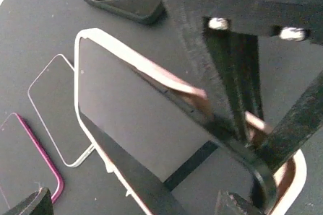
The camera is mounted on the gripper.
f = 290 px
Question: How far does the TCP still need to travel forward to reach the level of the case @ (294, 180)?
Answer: 9 millimetres

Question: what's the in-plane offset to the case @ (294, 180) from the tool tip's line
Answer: Right by 57 millimetres, up by 5 millimetres

